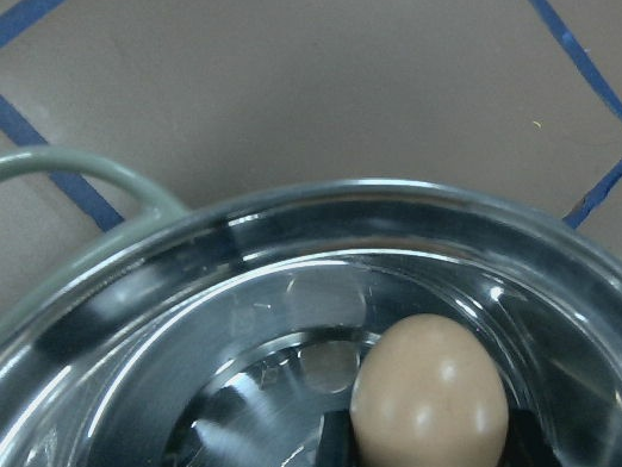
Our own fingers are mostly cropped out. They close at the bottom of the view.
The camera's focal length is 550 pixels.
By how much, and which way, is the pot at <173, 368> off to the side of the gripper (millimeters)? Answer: Left: 88 millimeters
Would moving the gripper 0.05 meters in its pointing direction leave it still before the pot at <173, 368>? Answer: No
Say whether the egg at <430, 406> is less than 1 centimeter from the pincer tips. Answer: No
